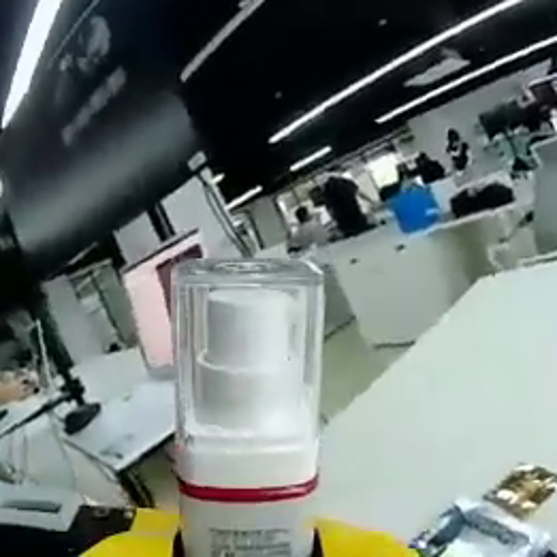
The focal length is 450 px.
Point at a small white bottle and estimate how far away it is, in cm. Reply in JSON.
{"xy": [248, 314], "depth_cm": 7.6}
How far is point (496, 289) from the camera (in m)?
0.974
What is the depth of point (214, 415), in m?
0.081
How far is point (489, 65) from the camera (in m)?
4.307
